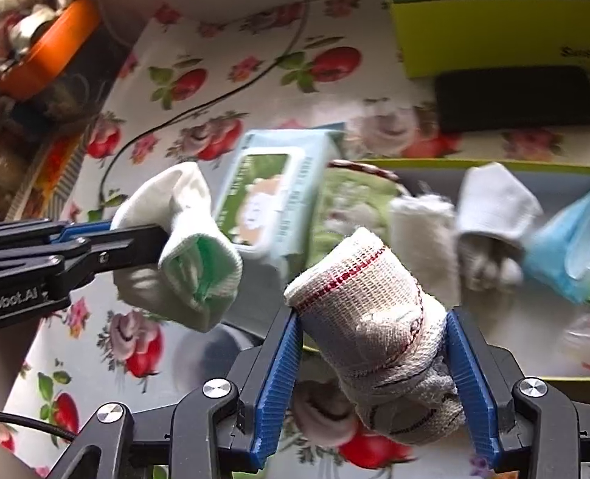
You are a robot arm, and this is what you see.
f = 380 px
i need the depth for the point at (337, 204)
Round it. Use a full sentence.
The camera sees the point at (337, 204) at a depth of 25 centimeters.
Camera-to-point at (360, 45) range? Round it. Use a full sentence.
The estimated depth of the point at (360, 45) from the camera is 42 centimeters.
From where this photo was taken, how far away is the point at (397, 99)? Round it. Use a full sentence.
The camera is separated from the point at (397, 99) by 35 centimeters.
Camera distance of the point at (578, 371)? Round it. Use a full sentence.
Relative to the camera, the point at (578, 371) sits at a depth of 19 centimeters.
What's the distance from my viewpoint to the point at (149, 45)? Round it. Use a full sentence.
The picture puts the point at (149, 45) at a depth of 55 centimeters.
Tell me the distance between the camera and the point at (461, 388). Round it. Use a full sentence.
The distance between the lens and the point at (461, 388) is 9 centimeters.
